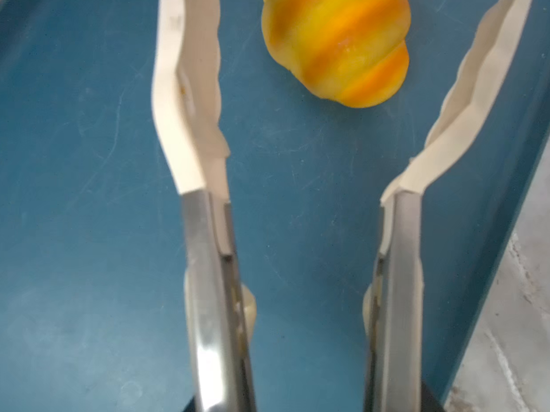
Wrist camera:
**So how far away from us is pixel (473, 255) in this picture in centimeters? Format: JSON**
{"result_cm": 15.2}

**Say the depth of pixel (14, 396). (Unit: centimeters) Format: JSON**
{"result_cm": 15.3}

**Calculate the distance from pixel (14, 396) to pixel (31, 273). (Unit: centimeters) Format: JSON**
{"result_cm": 5.1}

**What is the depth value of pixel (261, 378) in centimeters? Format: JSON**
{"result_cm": 15.0}

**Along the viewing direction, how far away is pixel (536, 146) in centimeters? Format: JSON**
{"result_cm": 14.7}

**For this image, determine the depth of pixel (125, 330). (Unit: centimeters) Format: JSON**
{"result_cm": 15.3}

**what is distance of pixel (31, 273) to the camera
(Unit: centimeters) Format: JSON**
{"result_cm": 15.5}

